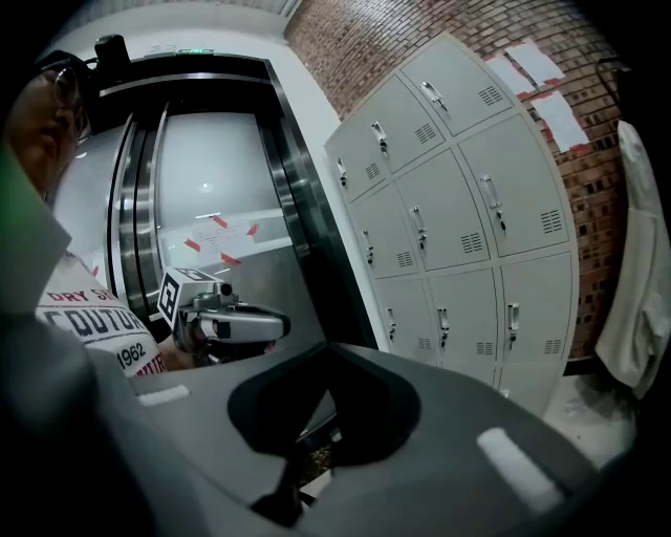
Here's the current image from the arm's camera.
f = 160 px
[request] Need the closer of pixel (232, 148) and pixel (449, 223) to the camera.
[reply] pixel (449, 223)
[request] Guess how far pixel (481, 266) is from the lens. I need it in millimeters. No need to be exact. Leave out the unit.
[reply] 454
[request] What's the distance from my viewpoint to pixel (258, 290), in millimeters? No need to be exact. Leave out the unit.
[reply] 757
[request] So how far away from us is pixel (296, 358) in this picture, in millimeters? No need to be exact. Leave out the unit.
[reply] 84
[request] what depth is pixel (349, 232) at
I need it in millimeters. No need to be exact. Leave out the unit.
[reply] 900
